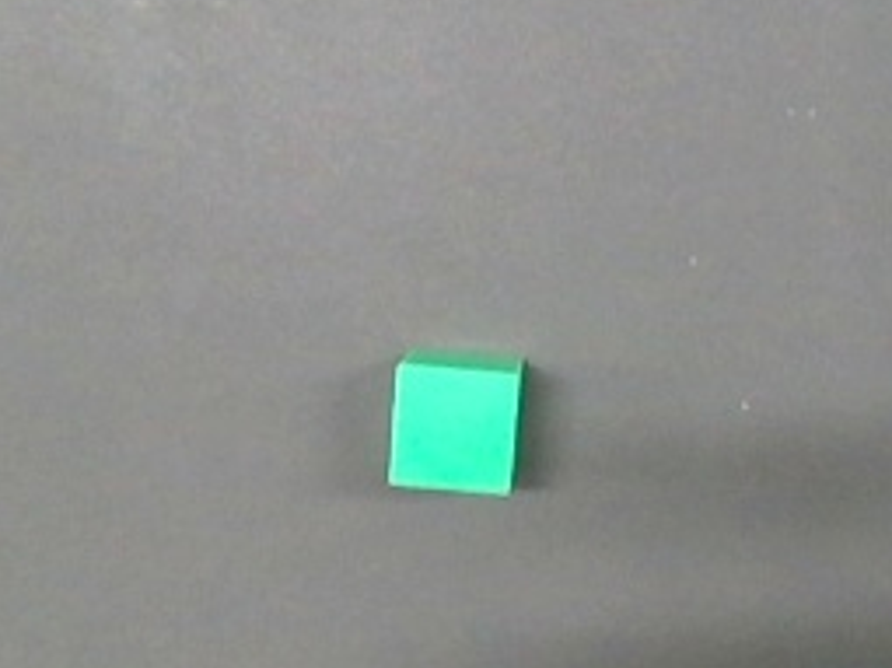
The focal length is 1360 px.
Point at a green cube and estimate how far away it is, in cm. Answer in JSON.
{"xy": [456, 424], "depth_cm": 39.2}
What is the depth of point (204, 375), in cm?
42.0
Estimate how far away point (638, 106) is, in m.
0.404
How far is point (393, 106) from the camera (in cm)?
40.6
